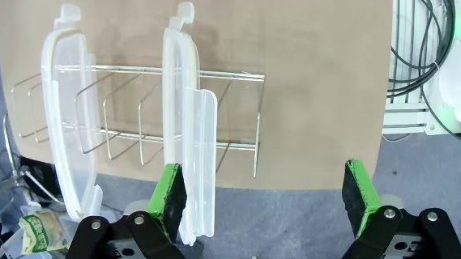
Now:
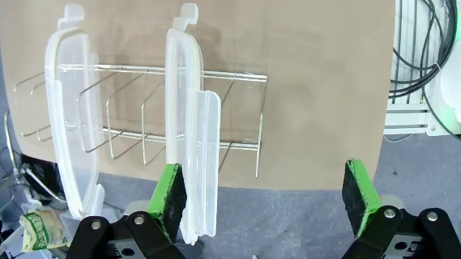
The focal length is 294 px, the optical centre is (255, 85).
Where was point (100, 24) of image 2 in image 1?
[97, 25]
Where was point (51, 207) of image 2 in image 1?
[50, 209]
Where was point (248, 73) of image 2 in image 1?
[245, 72]
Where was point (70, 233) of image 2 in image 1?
[69, 235]
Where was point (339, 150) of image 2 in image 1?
[337, 151]
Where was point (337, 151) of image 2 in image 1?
[335, 151]
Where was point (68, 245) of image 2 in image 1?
[68, 247]
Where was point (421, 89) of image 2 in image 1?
[420, 88]
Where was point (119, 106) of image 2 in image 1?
[116, 107]
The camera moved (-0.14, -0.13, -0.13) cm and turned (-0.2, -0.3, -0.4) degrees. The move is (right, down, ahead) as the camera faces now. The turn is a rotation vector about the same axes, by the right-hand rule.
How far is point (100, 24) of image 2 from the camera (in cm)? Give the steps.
Match in image 1: (97, 25)
Lens distortion: too large to triangulate
Depth by eye ≈ 33.7 cm
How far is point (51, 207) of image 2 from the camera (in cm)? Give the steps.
Match in image 1: (50, 209)
Lens distortion: too large to triangulate
Depth by eye ≈ 142.8 cm
